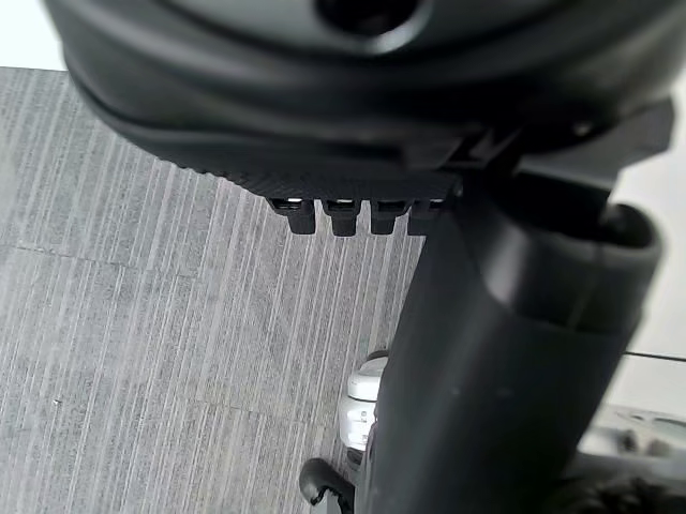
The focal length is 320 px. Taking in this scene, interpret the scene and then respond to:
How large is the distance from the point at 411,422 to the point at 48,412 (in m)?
0.88

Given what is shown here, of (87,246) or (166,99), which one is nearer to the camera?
(166,99)

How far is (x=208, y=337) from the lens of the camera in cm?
62.4

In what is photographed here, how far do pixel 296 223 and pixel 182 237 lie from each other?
604 mm

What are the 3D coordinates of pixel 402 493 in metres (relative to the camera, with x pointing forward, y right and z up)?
(0.066, 0.009, -0.046)

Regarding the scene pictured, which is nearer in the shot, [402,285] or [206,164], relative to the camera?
[206,164]

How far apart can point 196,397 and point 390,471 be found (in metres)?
0.66

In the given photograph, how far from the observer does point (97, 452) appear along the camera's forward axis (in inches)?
24.19

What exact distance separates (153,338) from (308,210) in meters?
0.65

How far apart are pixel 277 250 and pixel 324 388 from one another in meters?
0.28

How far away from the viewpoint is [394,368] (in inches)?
2.88

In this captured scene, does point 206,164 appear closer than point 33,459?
Yes

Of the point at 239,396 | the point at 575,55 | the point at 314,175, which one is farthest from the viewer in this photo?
the point at 239,396

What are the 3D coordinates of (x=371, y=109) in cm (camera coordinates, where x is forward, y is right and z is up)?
(4.7, 0.2, 2.4)

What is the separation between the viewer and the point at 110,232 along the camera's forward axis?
660 mm

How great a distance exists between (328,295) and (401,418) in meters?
0.56

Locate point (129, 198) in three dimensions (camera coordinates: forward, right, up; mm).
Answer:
(666, -474, 156)

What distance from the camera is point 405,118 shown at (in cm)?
4.8

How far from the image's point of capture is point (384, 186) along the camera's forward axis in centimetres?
7.0

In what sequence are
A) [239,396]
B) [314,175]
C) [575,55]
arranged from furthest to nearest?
[239,396] → [314,175] → [575,55]

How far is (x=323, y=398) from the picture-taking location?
1.958 feet

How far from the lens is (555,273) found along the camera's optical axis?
0.04 m

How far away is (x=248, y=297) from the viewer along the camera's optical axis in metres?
0.63
